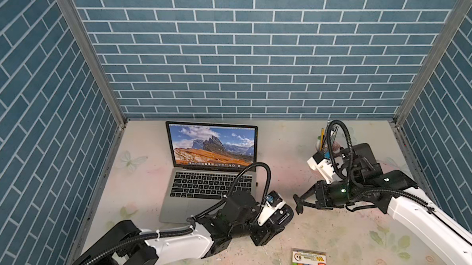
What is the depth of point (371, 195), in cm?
57.9
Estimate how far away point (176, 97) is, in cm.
118.6
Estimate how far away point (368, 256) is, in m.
0.87
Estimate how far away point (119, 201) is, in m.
0.99
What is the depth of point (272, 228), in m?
0.77
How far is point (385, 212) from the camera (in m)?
0.58
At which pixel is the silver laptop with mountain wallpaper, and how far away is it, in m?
(205, 161), 1.036 m
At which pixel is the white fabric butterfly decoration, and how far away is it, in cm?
(125, 155), 111.5 cm
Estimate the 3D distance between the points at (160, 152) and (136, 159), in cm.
9.1
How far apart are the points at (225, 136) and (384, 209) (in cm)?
54.8
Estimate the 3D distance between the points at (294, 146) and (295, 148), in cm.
1.0
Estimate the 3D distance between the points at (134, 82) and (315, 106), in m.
0.74
